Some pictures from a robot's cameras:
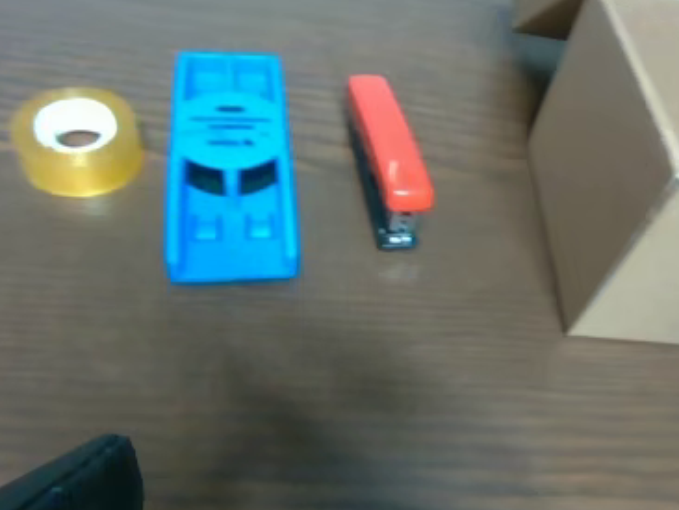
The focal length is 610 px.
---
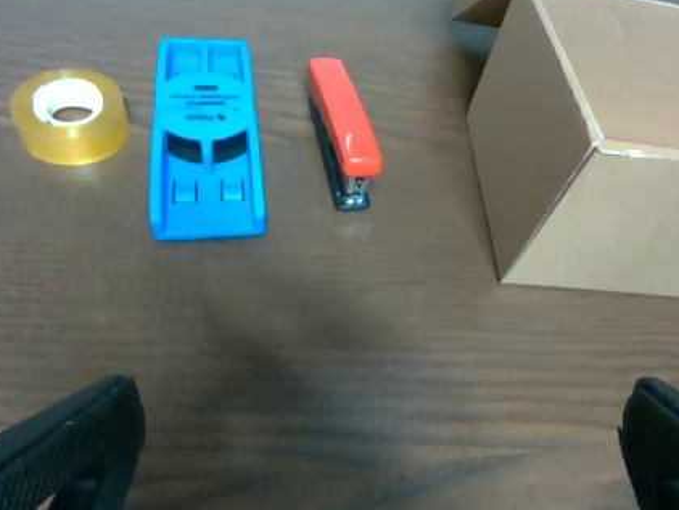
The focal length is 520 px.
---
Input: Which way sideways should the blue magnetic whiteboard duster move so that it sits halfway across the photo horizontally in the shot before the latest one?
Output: Right
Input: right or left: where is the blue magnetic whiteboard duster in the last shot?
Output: Left
